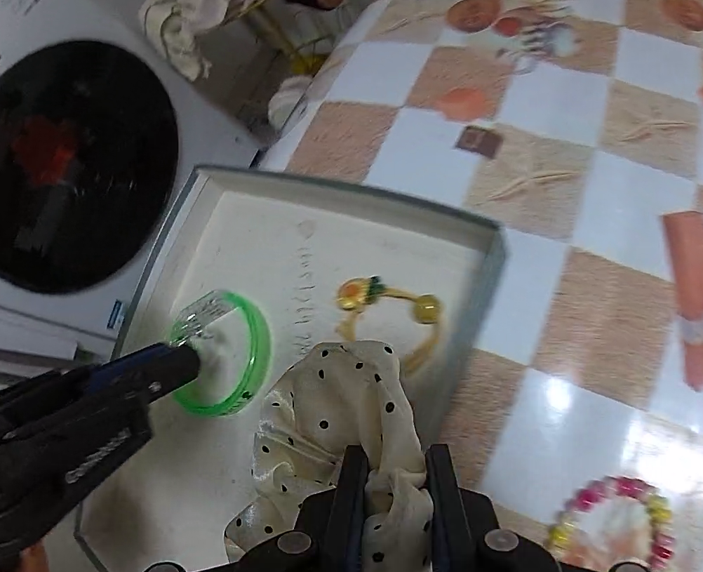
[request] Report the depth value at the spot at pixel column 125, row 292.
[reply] ~86.5 centimetres
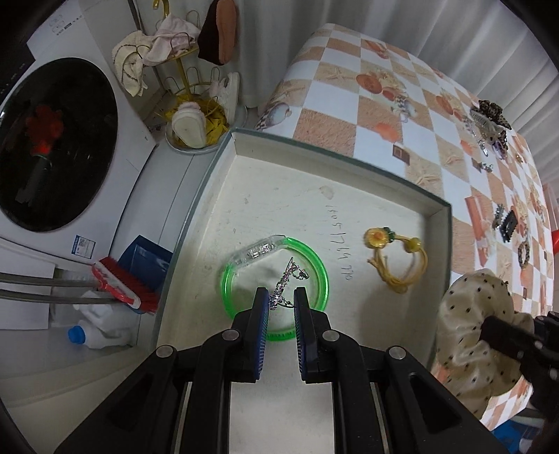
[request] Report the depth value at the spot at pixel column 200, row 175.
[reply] ~80.6 centimetres
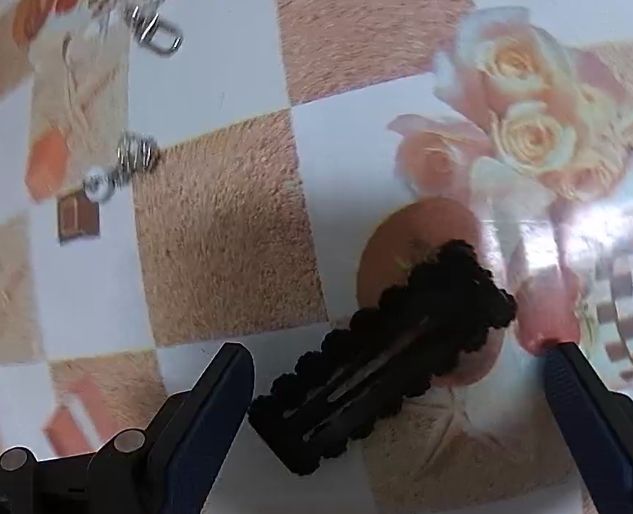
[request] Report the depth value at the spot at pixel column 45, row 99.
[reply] ~16.9 centimetres
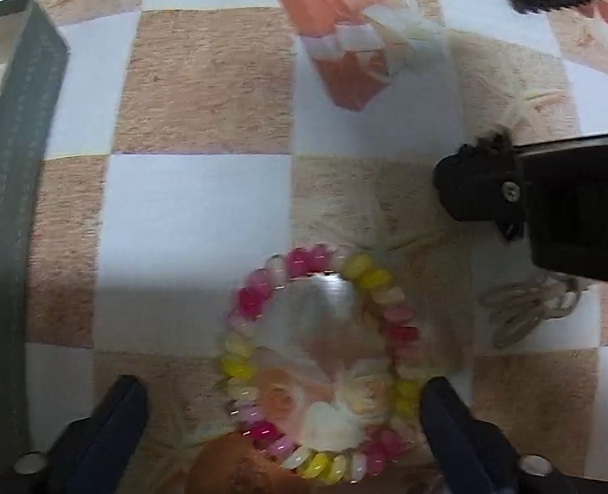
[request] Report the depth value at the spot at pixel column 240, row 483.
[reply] ~11.6 centimetres
